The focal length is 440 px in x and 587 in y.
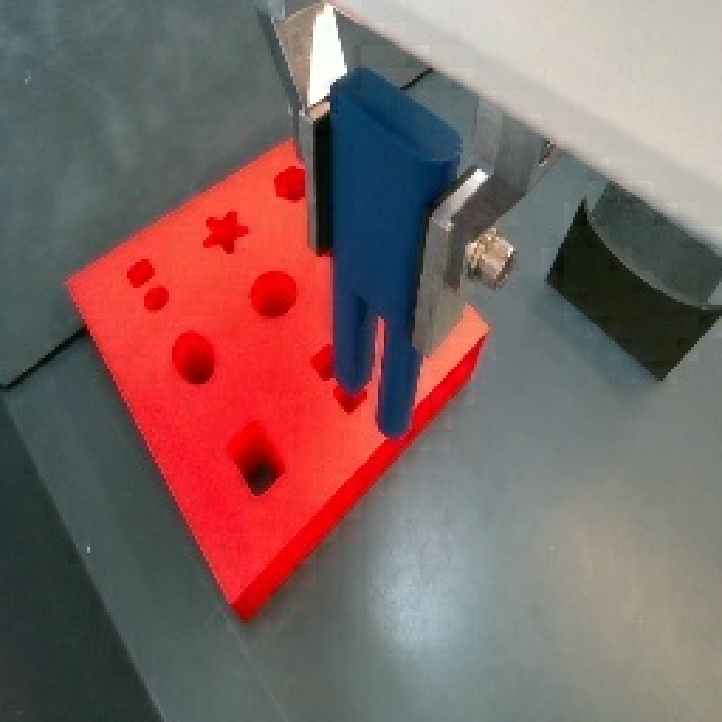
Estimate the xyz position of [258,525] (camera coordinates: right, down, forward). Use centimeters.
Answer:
(-5.6, 7.2, 26.3)

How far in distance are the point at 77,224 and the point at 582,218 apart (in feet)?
1.373

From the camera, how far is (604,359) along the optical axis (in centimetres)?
38.9

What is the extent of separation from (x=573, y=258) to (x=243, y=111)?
1.065 feet

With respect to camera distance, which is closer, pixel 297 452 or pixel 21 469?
pixel 297 452

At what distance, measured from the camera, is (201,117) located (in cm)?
40.5

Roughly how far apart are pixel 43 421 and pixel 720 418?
550 mm

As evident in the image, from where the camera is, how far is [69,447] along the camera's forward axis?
1.083 feet

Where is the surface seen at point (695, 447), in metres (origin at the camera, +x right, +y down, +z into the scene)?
(0.280, 0.051, 0.357)

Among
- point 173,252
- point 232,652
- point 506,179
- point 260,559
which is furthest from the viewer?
point 173,252

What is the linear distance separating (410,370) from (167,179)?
1.079ft

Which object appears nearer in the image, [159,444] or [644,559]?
[159,444]

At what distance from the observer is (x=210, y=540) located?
25.9cm

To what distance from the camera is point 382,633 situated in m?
0.288

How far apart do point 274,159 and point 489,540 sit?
11.91 inches

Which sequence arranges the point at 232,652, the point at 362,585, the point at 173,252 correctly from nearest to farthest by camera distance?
the point at 232,652, the point at 362,585, the point at 173,252

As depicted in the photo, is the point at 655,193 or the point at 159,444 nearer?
the point at 655,193

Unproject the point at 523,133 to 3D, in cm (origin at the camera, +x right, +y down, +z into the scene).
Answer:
(3.6, -3.7, 9.3)

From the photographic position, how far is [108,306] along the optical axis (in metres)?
0.326

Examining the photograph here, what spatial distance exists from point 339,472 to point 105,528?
0.171 meters

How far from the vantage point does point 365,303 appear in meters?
0.158

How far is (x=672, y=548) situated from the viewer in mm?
321

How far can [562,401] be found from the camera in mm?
368
